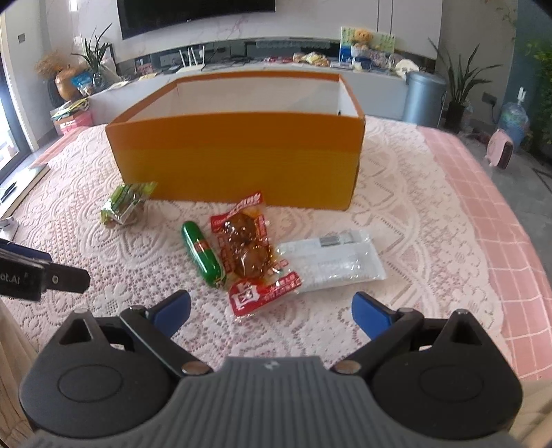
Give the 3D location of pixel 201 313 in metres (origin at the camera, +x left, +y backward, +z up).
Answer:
(0.061, -0.211, -0.070)

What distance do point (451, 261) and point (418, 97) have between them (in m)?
1.43

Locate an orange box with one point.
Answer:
(242, 162)

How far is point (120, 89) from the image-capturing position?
1.49 metres

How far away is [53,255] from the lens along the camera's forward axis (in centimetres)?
25.6

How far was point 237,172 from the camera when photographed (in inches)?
10.64

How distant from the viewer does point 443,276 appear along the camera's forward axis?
0.22 metres

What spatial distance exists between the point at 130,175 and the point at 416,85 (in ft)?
5.08

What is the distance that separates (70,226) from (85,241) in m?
0.06

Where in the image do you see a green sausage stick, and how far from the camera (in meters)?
(204, 255), 0.227 meters

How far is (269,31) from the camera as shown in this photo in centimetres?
137.0

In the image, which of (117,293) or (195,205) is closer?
(117,293)

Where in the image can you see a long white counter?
(242,69)

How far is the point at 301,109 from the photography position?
1.308 feet

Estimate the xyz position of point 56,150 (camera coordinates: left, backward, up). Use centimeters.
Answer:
(61.0, -51.3, 23.1)

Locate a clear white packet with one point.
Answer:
(331, 262)

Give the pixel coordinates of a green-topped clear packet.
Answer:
[126,203]

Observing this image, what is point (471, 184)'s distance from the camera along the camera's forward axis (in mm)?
333

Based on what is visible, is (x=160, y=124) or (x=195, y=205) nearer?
(x=160, y=124)

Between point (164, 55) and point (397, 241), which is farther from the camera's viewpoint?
point (164, 55)

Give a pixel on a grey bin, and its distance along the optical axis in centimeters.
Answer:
(424, 98), 116.6 centimeters

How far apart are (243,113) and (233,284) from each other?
0.16m

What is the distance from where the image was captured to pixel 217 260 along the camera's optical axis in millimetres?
225
